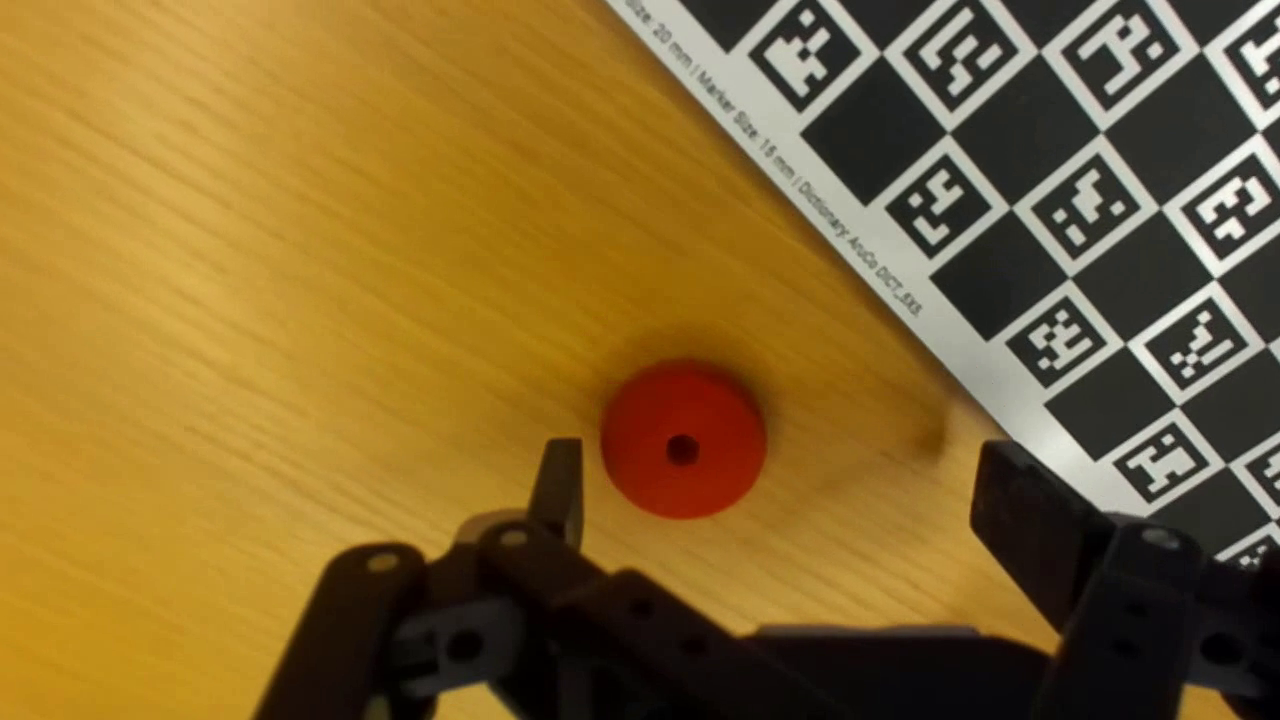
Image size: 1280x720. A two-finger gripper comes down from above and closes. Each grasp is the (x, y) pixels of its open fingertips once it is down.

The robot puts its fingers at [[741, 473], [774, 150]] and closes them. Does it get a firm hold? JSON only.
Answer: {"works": false, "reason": "finger_hits_object"}

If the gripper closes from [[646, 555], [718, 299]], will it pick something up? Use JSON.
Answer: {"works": true}

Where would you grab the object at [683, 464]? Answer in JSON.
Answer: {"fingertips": [[555, 446], [812, 424]]}

